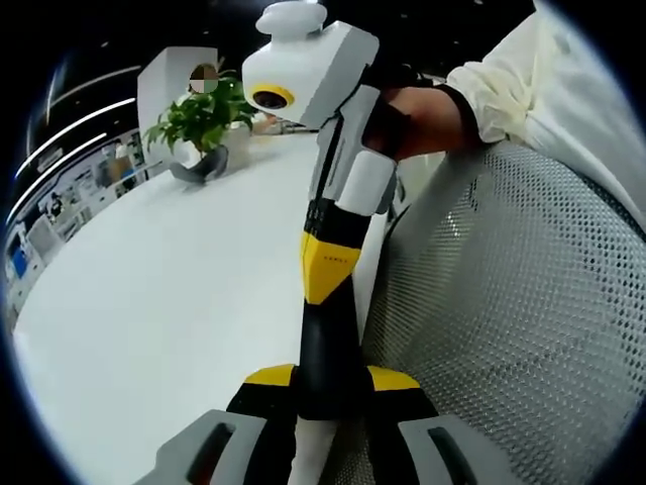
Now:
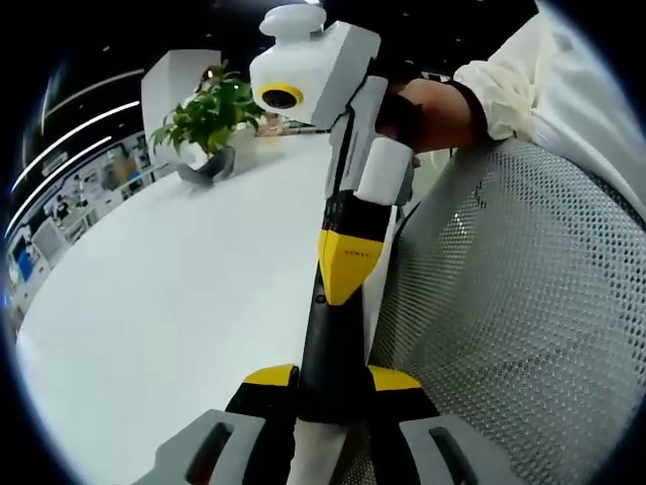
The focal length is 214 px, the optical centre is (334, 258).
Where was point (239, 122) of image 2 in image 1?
[233, 121]
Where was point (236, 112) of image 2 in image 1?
[230, 111]
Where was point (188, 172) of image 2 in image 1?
[181, 170]
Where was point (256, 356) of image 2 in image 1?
[252, 355]
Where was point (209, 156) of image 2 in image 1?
[202, 154]
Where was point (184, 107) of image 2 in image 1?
[178, 105]
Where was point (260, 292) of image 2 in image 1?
[255, 291]
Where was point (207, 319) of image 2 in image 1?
[202, 319]
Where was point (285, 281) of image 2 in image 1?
[279, 280]
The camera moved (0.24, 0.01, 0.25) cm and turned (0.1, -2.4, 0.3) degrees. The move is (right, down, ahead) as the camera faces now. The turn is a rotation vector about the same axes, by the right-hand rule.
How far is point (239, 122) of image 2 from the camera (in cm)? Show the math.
In image 1: (233, 121)
Lens distortion: too large to triangulate
Depth ≈ 48.6 cm
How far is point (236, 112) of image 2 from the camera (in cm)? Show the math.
In image 1: (230, 111)
Lens distortion: too large to triangulate
Depth ≈ 45.5 cm
